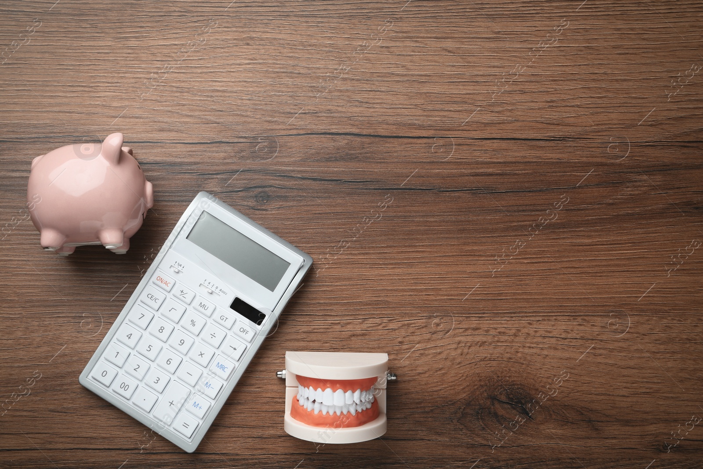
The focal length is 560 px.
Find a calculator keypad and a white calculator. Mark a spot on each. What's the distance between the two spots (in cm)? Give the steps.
Calculator keypad: pixel (173, 354), depth ~ 43.5 cm
White calculator: pixel (195, 321), depth ~ 43.5 cm
Offset in the image plane ~ 3.1 cm
Depth offset = 43.5 - 43.5 = 0.0 cm
Distance = sqrt(offset in the image plane**2 + depth offset**2) = sqrt(3.1**2 + 0.0**2) = 3.1 cm
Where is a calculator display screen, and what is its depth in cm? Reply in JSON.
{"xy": [237, 251], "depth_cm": 43.4}
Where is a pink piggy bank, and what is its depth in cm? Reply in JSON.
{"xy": [88, 196], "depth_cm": 38.7}
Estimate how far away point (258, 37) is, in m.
0.460
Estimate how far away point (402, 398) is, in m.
0.450
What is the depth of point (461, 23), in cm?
46.7
